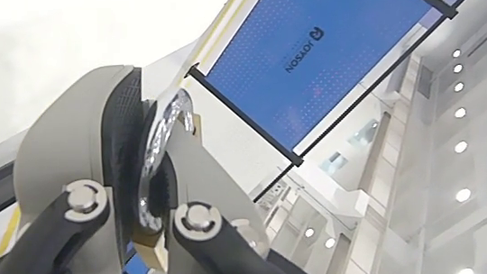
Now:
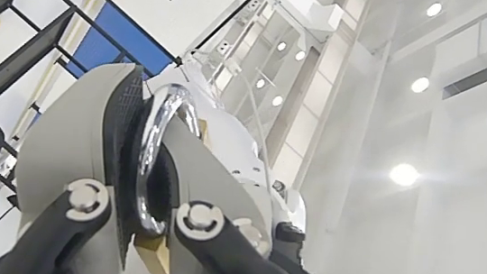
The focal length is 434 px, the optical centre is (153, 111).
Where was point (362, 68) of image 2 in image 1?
[399, 257]
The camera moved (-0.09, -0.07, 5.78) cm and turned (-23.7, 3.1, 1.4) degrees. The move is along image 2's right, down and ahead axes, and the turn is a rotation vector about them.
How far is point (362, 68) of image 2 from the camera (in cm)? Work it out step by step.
In image 1: (399, 257)
Lens distortion: too large to triangulate
Depth ≈ 901.9 cm
